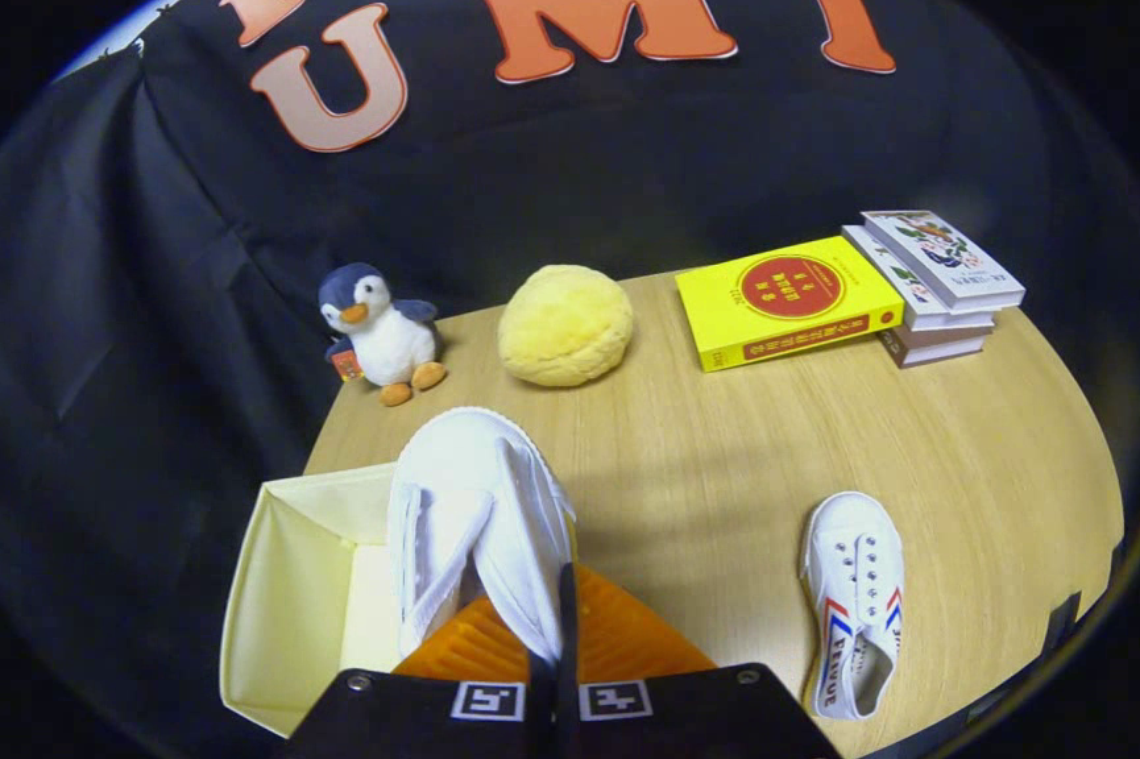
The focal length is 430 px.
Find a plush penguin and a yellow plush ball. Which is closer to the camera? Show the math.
Plush penguin: at (380, 332), depth: about 54.0 cm
Yellow plush ball: at (566, 324), depth: about 45.4 cm
Depths: 45.4 < 54.0
Closer: yellow plush ball
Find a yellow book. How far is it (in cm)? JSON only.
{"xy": [788, 299], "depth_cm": 44.7}
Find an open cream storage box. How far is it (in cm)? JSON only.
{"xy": [287, 585], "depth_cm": 29.8}
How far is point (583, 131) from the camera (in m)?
0.52
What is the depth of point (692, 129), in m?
0.49
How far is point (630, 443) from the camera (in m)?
0.44
